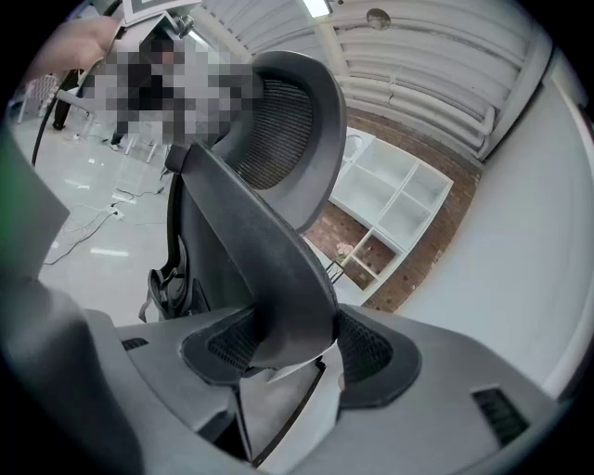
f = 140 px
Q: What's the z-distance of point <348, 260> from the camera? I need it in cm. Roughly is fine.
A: 100
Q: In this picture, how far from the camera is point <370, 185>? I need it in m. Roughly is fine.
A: 1.07
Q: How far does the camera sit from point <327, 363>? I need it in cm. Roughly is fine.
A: 104
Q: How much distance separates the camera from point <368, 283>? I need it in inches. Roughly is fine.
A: 44
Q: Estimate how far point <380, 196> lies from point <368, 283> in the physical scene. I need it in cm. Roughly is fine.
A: 75
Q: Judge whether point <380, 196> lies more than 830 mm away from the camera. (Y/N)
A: Y
